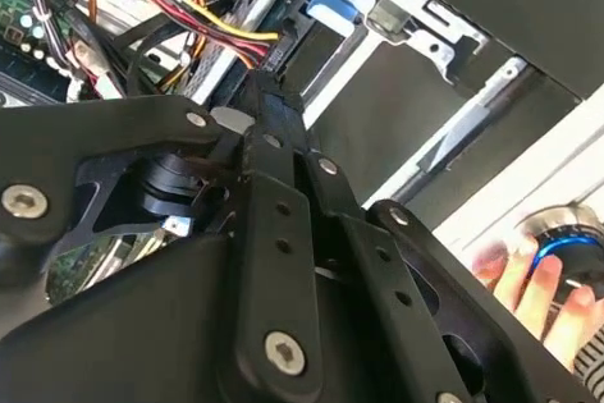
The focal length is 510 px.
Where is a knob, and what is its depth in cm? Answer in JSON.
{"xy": [567, 232], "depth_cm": 39.5}
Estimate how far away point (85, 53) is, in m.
0.287
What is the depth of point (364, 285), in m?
0.085
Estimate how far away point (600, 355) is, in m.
0.678
